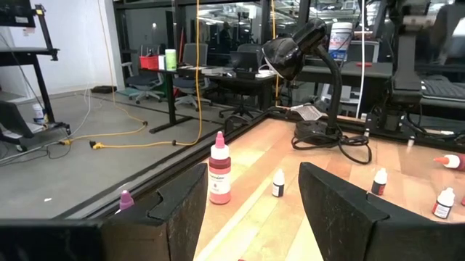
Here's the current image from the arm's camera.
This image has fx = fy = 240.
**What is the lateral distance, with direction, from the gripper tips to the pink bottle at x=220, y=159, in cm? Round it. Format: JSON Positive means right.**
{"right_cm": -3}

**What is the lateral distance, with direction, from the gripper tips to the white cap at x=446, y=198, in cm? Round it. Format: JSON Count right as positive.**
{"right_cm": 31}

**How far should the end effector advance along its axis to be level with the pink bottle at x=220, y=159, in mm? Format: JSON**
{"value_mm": 224}

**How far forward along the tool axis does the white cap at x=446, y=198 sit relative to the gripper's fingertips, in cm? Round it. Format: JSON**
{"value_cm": 20}

